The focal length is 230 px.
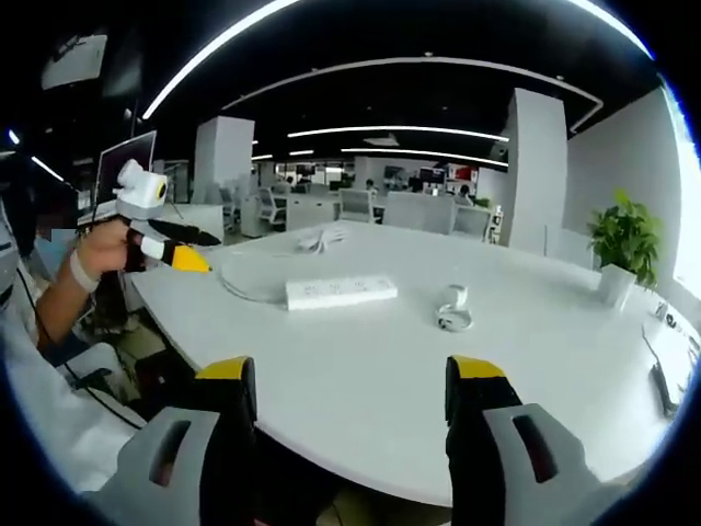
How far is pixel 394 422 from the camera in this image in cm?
18.0

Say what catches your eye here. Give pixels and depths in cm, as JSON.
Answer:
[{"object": "charger", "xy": [452, 308], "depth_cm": 38.9}]

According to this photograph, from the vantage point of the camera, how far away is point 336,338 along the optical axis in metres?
0.310

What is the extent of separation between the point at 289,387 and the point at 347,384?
0.063 metres

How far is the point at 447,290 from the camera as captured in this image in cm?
40.8

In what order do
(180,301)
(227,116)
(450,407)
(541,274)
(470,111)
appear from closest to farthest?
(450,407), (180,301), (541,274), (470,111), (227,116)

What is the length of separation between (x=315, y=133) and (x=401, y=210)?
4327 millimetres

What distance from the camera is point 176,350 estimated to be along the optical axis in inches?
9.70

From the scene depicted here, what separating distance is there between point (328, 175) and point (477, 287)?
191.21 inches

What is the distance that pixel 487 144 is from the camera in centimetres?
402.0

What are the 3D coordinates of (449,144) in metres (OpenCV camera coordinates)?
(2.190, -2.594, 4.331)

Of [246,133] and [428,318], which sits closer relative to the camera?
[428,318]

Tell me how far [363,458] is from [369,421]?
4.3cm

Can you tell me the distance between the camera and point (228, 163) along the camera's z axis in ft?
13.491

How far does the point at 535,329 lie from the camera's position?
0.316 metres

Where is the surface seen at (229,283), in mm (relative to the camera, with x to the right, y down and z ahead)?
(-259, 47, 447)

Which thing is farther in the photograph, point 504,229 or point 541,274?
point 504,229

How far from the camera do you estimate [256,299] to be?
394 millimetres
